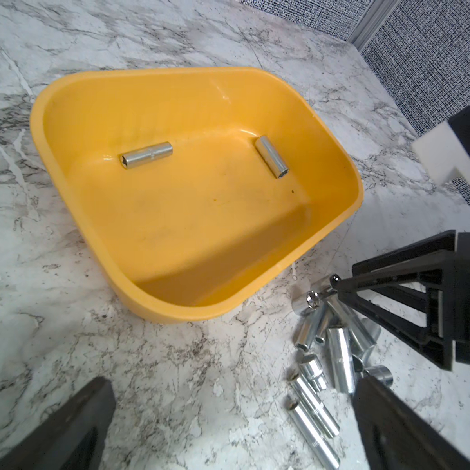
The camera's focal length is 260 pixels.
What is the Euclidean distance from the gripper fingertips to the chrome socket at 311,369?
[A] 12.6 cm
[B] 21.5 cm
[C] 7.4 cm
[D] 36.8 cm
A
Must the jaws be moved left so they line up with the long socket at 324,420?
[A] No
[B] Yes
A
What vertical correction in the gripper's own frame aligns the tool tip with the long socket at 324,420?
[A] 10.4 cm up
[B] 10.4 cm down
B
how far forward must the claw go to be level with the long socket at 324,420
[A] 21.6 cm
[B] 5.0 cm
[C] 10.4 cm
B
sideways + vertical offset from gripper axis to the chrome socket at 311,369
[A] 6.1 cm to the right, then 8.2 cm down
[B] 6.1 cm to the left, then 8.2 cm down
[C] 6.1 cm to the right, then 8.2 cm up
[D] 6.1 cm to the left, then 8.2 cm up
A
